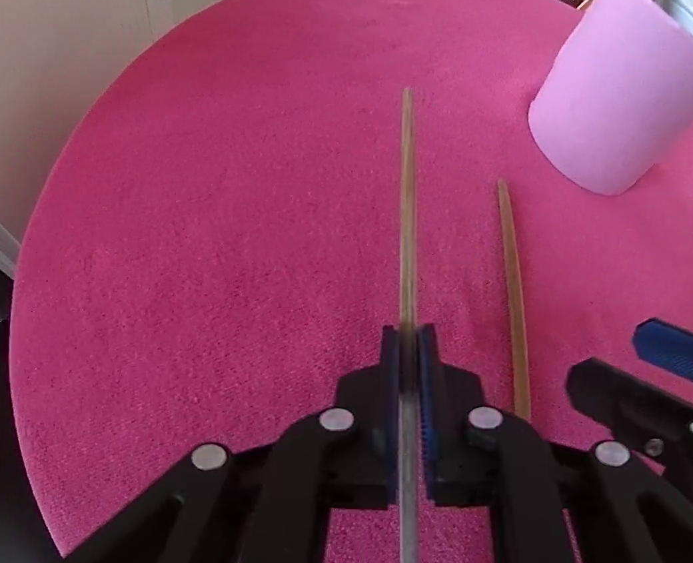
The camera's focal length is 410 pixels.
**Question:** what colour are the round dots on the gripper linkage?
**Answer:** The round dots are light grey.

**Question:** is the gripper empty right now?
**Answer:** No, it's holding a stick.

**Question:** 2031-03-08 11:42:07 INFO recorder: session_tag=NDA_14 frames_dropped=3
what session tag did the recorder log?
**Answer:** The recorder logged session tag NDA_14.

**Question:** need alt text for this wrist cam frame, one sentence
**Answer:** A black gripper holds a thin wooden stick above a round pink surface, with a second stick and a light pink cylindrical object nearby.

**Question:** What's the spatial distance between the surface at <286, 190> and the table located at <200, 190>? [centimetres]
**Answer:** 3.8 centimetres

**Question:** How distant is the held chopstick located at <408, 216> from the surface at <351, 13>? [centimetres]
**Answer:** 17.4 centimetres

